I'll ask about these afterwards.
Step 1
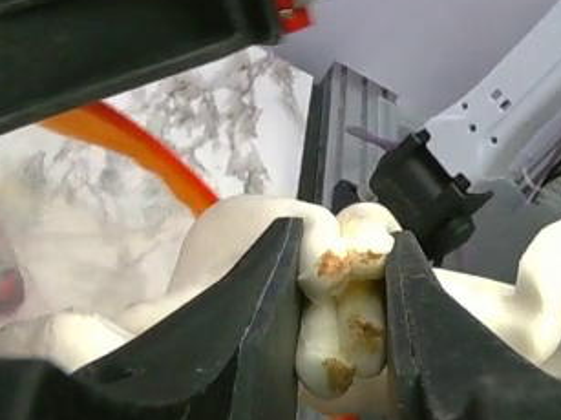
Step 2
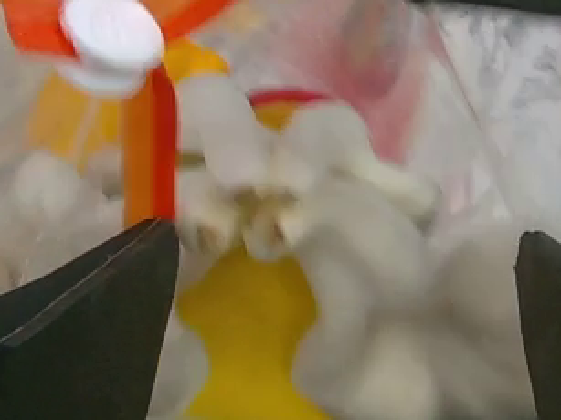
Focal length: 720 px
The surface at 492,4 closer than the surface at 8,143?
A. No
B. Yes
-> B
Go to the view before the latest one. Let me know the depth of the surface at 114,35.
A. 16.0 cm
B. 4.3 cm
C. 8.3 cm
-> A
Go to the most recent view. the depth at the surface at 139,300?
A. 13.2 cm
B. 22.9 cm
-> A
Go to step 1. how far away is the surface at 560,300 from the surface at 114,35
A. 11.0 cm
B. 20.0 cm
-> A
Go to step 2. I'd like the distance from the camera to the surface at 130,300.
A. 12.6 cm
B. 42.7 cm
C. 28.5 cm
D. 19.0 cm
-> A
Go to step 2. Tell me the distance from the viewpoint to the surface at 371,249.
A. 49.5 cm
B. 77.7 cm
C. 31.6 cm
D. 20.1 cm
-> D
